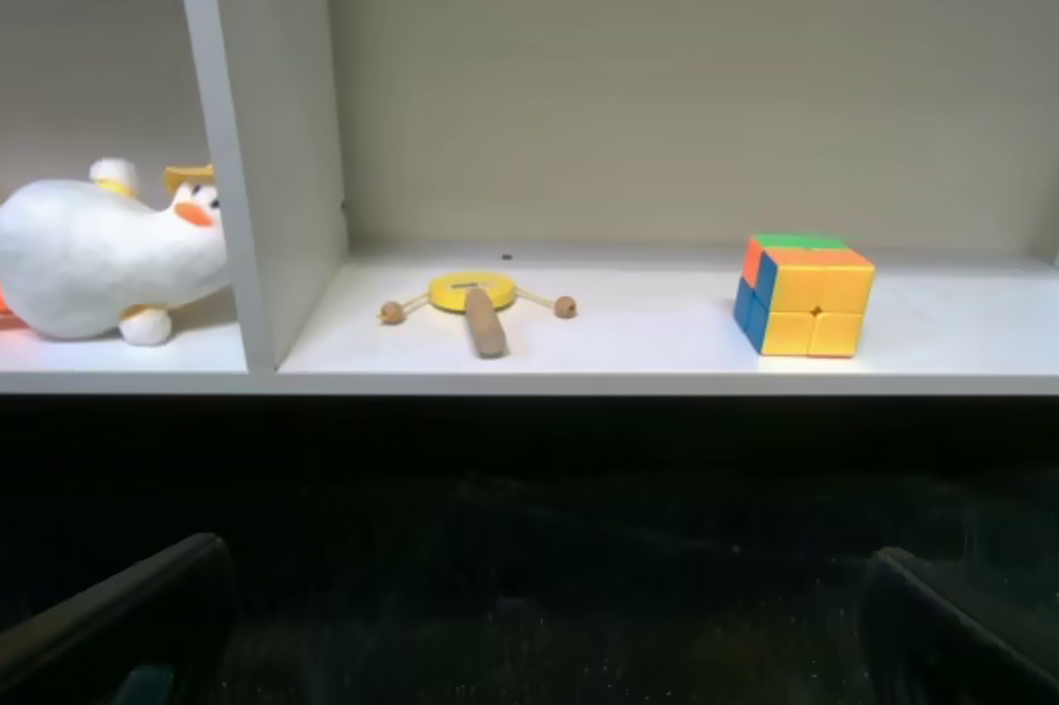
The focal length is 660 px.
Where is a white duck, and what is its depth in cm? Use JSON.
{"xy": [103, 263], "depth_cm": 30.8}
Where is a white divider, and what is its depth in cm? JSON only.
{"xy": [259, 25], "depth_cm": 28.8}
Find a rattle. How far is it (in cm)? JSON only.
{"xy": [467, 293], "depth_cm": 38.2}
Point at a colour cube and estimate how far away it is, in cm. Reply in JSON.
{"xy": [805, 281], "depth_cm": 31.9}
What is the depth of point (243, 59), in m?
0.270
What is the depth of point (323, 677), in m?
0.266
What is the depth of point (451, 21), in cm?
42.6
